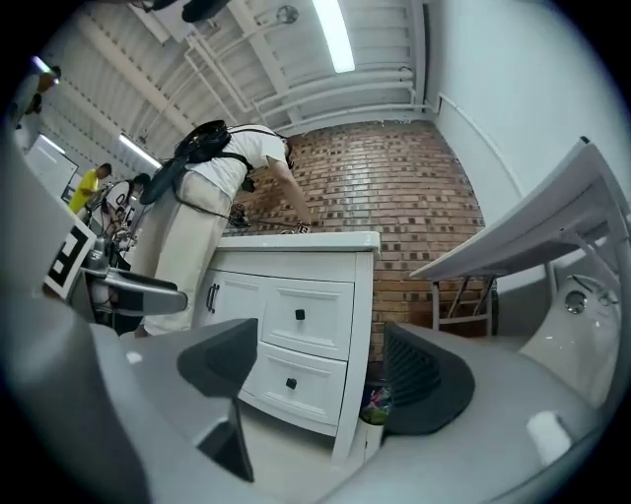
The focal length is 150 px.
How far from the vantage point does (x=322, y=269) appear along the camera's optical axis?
17.90 inches

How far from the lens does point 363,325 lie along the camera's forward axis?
1.185 feet

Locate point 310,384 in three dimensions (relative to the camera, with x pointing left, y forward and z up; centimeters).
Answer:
(1.9, 34.0, -38.4)

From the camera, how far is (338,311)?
397 mm

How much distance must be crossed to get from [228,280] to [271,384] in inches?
16.92

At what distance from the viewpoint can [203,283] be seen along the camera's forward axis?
24.36 inches

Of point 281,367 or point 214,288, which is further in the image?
point 214,288

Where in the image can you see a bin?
(374, 418)

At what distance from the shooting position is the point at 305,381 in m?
0.347

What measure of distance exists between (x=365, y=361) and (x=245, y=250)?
21.99 inches

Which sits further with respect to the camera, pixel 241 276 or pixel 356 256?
pixel 241 276

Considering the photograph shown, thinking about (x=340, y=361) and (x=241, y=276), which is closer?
(x=340, y=361)

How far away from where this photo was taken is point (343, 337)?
0.367m

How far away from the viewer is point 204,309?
1.842ft

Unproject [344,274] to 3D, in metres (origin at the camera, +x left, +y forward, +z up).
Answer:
(-0.082, 0.428, -0.070)

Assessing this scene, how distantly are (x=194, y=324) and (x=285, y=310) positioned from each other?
1.705 ft

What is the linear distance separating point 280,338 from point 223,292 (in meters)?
0.329

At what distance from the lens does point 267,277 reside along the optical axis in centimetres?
51.3
